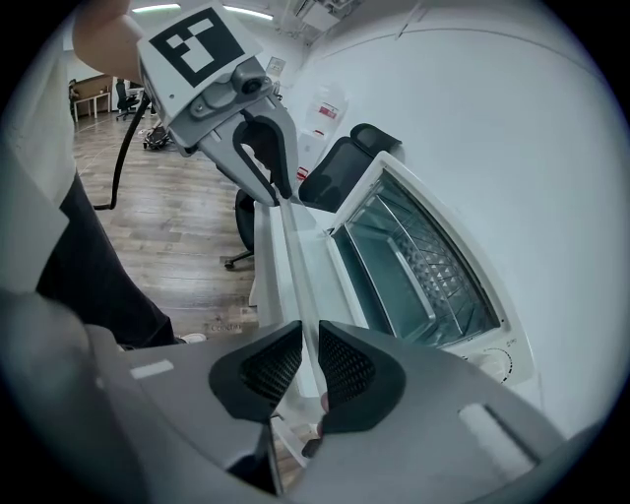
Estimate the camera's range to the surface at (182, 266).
Around 84.1 cm

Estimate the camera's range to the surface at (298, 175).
Around 130.9 cm

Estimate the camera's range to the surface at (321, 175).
Around 97.4 cm

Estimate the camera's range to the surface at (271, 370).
Around 6.4 cm

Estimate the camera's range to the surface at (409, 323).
Around 27.6 cm

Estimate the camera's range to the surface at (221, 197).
Around 140.6 cm

